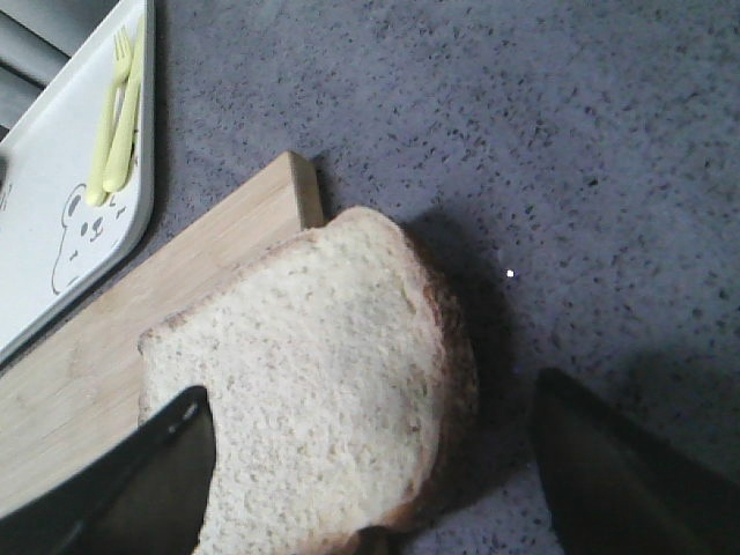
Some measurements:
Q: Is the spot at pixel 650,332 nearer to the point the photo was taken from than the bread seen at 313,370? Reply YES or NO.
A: YES
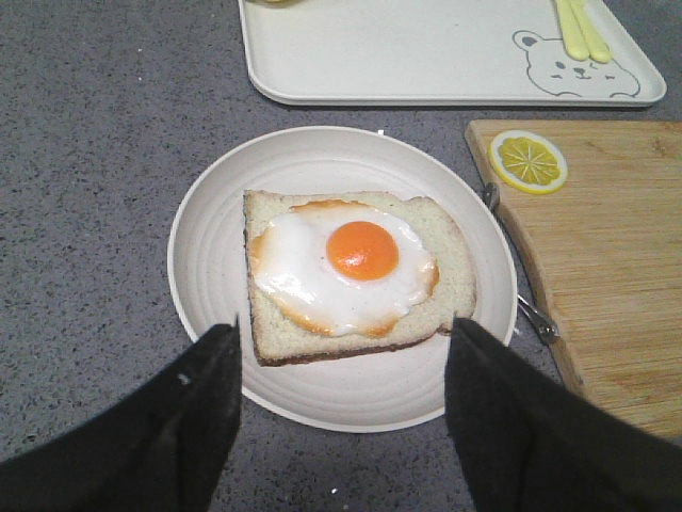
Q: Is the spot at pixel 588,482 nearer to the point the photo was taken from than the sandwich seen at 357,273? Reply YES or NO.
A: YES
